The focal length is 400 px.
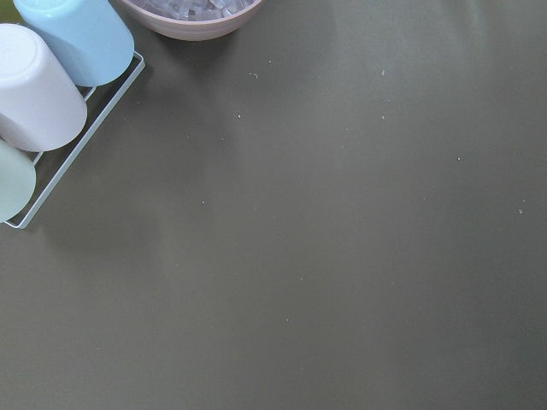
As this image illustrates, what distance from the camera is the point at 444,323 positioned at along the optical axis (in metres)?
0.483

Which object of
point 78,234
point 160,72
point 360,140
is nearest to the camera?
point 78,234

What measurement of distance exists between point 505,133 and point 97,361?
1.866 feet

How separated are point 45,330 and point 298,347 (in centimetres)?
26.9

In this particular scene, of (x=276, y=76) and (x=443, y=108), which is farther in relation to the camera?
(x=443, y=108)

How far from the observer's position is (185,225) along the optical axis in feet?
1.462

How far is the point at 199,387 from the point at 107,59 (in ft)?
1.115

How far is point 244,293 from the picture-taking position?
1.468 feet

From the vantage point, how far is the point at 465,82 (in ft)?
1.733

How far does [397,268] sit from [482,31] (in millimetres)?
350

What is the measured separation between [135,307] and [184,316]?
0.052 m

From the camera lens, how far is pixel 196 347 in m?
0.432

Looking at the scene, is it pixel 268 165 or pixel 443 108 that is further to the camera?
pixel 443 108

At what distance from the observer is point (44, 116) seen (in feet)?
1.043

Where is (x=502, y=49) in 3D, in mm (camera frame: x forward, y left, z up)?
(545, -315, 218)

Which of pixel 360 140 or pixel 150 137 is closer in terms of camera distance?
pixel 150 137

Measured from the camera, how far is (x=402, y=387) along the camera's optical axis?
0.465 m

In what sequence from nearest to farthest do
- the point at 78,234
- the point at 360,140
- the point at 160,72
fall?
the point at 78,234, the point at 160,72, the point at 360,140

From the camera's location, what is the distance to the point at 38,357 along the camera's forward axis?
40.5cm

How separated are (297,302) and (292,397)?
0.104 m

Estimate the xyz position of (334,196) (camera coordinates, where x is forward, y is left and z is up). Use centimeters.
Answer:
(47.9, -7.3, 1.4)

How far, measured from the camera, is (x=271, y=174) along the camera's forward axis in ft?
1.540

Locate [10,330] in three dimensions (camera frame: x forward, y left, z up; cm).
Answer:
(40.4, 26.9, -12.6)
